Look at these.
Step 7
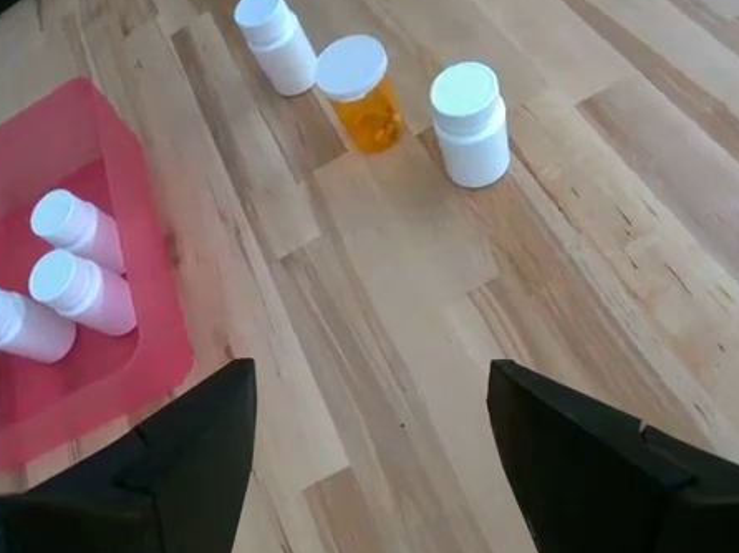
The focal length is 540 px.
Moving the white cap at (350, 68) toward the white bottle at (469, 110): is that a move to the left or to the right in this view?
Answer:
Right.
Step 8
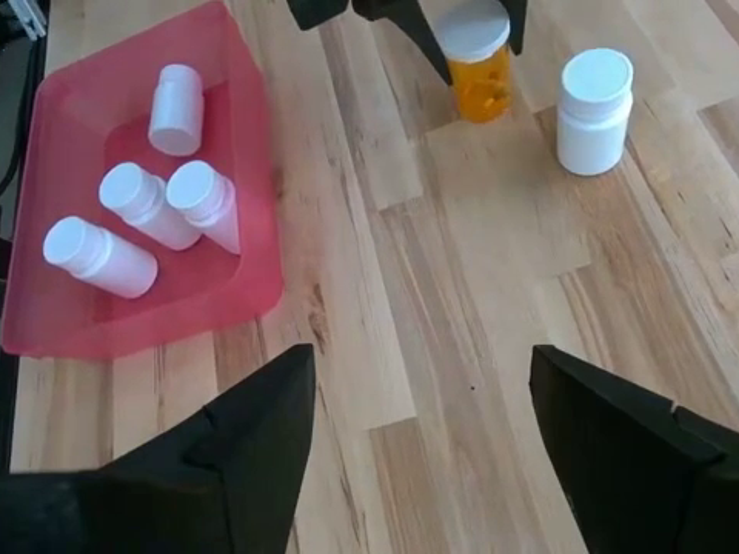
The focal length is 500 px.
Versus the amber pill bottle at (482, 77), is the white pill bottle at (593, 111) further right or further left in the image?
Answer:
Right.
